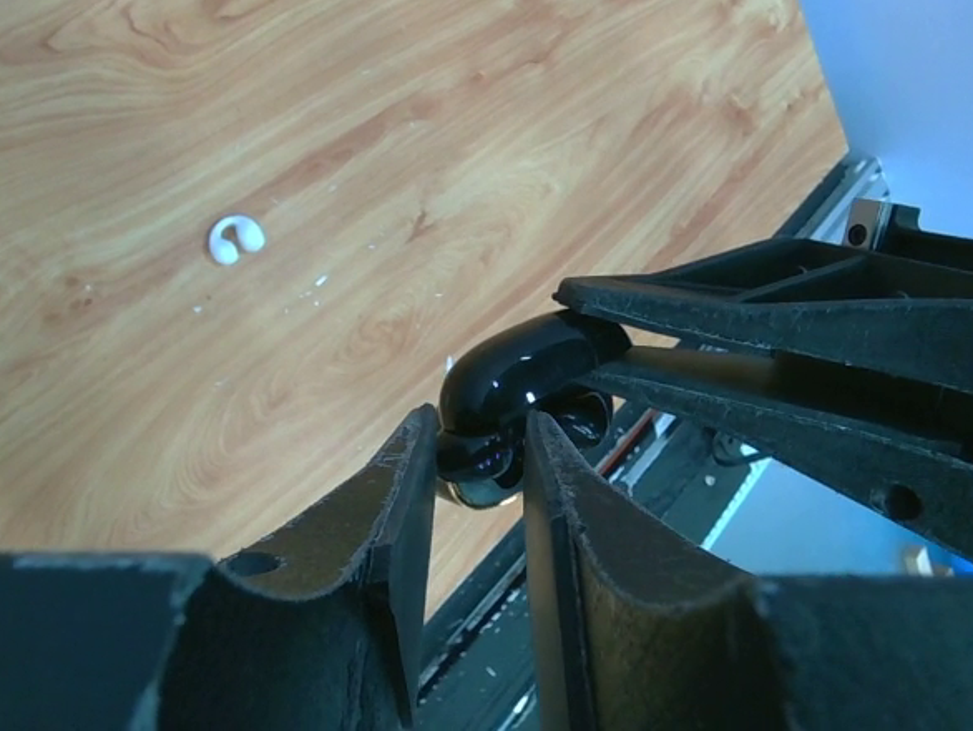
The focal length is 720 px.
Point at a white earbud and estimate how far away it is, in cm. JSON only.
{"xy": [246, 228], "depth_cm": 37.5}
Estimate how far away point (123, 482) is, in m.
0.350
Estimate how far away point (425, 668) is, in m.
0.456
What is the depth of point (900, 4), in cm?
68.5
